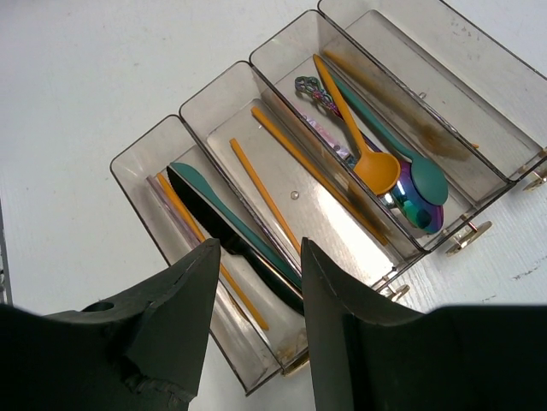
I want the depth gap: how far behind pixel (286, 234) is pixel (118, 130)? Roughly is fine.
It's 7 cm farther away.
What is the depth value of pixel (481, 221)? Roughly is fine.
I'd say 29 cm.
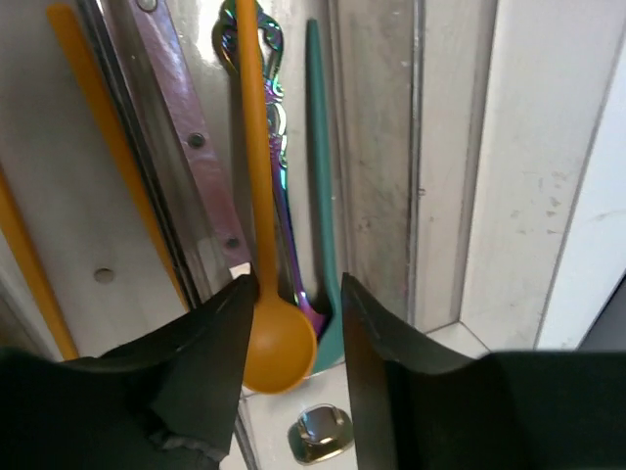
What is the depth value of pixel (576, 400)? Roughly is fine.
I'd say 3 cm.
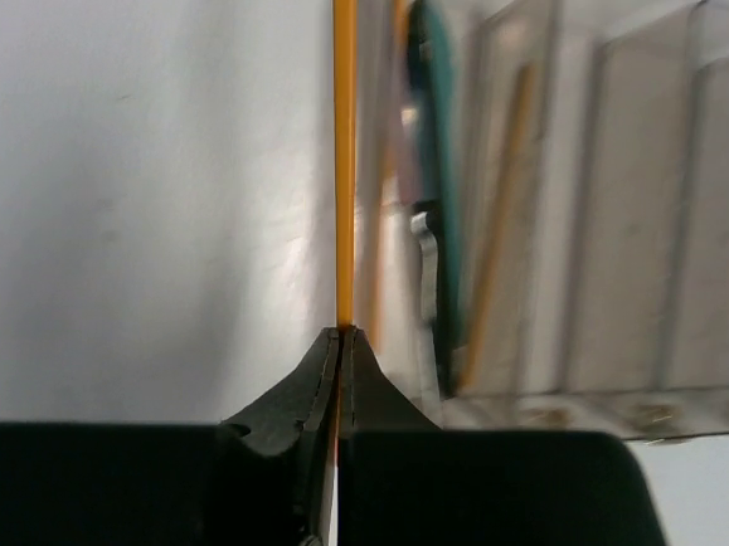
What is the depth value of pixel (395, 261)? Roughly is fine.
I'd say 27 cm.
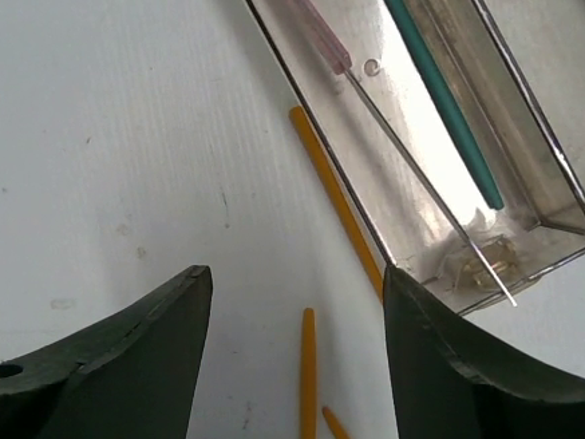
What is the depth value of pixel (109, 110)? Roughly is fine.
I'd say 28 cm.
